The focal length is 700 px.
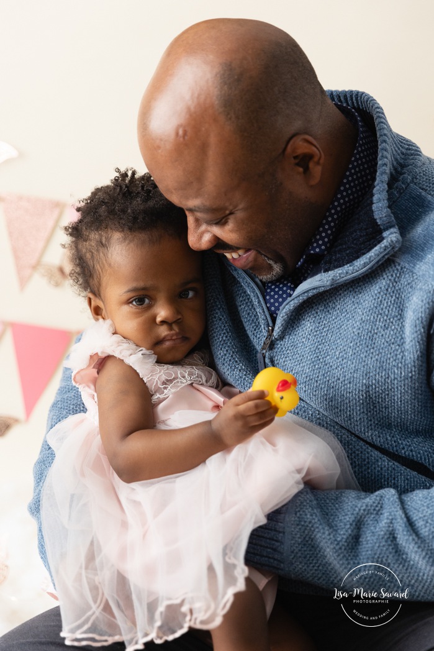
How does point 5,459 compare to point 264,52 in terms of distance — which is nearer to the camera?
point 264,52

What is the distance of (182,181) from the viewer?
3.90ft

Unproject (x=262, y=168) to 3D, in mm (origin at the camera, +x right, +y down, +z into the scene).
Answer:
(77, -268, 1194)

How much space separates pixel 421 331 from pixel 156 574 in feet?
1.88

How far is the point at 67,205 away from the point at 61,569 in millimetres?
1185

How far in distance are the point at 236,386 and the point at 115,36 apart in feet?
3.65

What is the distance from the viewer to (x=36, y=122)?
2002 millimetres

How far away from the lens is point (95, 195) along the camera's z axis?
1405mm

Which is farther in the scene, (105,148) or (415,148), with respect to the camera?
(105,148)

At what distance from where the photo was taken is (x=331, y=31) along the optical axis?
189 cm

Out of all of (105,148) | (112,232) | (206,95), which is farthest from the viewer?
(105,148)

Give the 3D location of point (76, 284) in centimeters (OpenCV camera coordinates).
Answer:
(-30, -9, 152)

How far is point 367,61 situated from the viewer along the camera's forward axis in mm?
1903

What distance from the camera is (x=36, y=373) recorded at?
2.16 meters

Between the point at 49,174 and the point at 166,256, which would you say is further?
the point at 49,174

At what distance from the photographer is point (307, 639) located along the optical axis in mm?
1209

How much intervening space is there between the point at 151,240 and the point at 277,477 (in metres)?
0.51

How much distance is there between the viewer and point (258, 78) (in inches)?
45.2

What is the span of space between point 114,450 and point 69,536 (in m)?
0.16

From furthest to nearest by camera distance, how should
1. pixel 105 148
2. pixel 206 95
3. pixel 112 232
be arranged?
pixel 105 148
pixel 112 232
pixel 206 95

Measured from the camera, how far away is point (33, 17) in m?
1.92

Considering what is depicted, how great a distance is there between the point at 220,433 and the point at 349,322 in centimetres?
32

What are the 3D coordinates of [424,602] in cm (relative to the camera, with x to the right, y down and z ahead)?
(36, 48, 121)
